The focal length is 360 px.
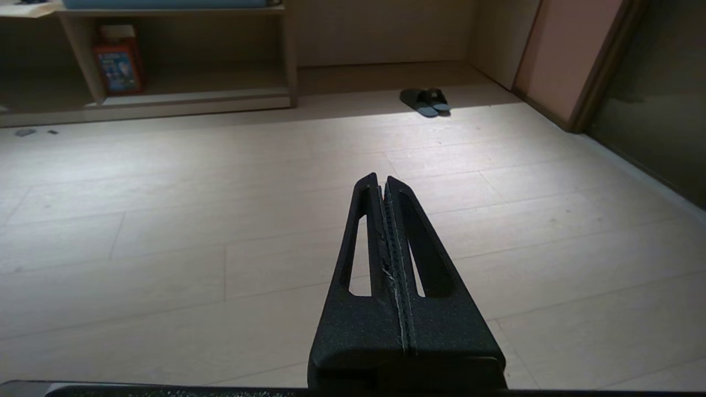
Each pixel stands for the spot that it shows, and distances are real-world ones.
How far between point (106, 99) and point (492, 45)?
1.974 m

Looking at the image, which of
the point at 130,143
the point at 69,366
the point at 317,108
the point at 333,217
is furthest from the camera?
the point at 317,108

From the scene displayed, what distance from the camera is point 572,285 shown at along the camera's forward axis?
0.937 metres

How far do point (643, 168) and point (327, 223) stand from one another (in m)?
1.275

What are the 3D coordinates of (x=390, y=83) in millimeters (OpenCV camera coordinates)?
(184, -634, 1960)

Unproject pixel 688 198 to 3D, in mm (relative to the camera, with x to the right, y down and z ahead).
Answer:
(1183, 1, 1264)

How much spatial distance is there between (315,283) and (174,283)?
351 mm

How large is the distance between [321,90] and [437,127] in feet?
2.122

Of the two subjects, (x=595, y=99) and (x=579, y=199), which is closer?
(x=579, y=199)

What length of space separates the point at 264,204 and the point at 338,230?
26.5 cm

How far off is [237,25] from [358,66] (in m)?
0.709

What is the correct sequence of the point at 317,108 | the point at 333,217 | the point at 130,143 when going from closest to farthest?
1. the point at 333,217
2. the point at 130,143
3. the point at 317,108

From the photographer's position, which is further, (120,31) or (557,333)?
(120,31)

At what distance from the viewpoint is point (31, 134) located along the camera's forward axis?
1.377 metres

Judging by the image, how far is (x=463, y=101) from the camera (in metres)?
1.839

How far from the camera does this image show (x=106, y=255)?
938mm

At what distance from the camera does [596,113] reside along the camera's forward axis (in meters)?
1.555

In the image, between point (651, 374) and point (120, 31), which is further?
point (120, 31)

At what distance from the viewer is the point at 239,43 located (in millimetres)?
1876

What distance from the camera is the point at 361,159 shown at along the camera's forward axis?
136.6cm

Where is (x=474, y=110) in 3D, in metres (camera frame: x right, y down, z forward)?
(0.582, -0.440, 1.765)

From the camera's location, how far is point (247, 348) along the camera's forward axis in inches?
30.07

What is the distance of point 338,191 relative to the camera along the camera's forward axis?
1.205 m
